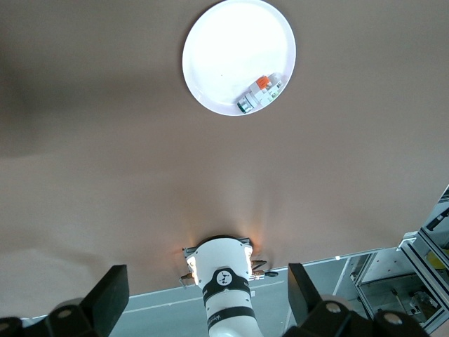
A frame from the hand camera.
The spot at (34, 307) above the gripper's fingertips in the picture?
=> No.
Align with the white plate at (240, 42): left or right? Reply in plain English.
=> My answer: right.
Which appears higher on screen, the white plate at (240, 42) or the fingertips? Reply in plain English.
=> In the camera image, the white plate at (240, 42) appears higher than the fingertips.
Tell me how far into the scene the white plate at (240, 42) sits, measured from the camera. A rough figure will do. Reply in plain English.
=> I'd estimate 43 cm.
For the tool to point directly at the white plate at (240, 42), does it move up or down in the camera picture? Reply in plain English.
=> It's up.
